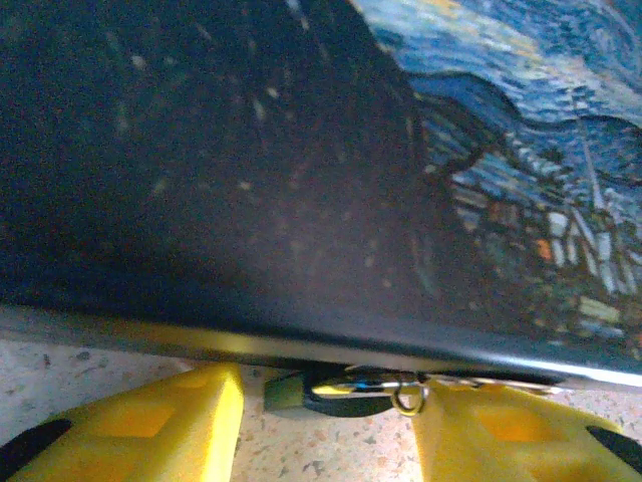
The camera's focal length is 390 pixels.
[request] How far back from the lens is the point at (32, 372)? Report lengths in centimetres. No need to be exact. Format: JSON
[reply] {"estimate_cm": 8}
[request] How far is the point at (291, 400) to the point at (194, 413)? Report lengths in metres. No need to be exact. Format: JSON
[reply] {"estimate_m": 0.03}
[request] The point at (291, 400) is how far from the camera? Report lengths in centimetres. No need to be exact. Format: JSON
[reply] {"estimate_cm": 9}
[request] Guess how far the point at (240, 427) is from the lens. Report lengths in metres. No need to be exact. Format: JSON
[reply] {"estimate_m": 0.10}
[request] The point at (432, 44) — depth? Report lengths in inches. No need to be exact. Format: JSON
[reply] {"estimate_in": 2}
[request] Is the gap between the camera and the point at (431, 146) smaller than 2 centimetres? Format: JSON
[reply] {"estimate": false}
